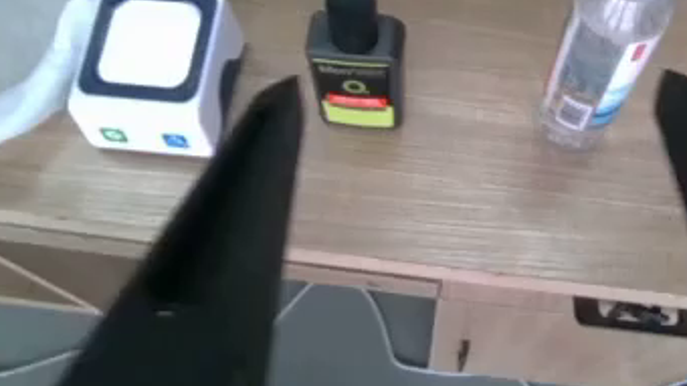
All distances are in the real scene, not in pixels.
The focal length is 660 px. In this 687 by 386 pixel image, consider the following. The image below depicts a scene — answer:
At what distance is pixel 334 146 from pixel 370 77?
3.35 inches

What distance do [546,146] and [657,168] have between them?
0.084 metres

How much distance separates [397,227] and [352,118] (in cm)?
8.7

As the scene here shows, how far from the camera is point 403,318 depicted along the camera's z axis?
3.702 feet

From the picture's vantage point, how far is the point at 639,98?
1.596 feet

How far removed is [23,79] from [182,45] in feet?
0.455

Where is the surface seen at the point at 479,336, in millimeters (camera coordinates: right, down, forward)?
(137, 143, 661)

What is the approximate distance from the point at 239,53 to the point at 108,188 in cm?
13.8

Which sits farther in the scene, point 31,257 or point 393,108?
point 31,257

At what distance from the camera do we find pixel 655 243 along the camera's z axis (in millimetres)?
448

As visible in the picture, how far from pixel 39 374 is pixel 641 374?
3.068 feet

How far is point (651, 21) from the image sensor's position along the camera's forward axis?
1.029ft

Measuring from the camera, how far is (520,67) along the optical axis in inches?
19.89

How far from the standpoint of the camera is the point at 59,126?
519 mm

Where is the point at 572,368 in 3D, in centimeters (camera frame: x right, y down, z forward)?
(25.1, 19.2, 71.4)

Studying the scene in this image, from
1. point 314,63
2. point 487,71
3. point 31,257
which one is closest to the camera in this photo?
point 314,63

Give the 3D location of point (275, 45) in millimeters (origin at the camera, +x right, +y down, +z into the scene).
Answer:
(-54, -120, 533)

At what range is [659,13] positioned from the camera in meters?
0.309

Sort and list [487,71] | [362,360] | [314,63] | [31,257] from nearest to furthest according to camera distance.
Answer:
[314,63] < [487,71] < [31,257] < [362,360]

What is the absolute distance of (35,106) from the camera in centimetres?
49.1

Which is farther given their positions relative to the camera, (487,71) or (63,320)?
(63,320)

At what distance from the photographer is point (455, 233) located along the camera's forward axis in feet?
1.523

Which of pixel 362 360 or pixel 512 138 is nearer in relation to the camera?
pixel 512 138
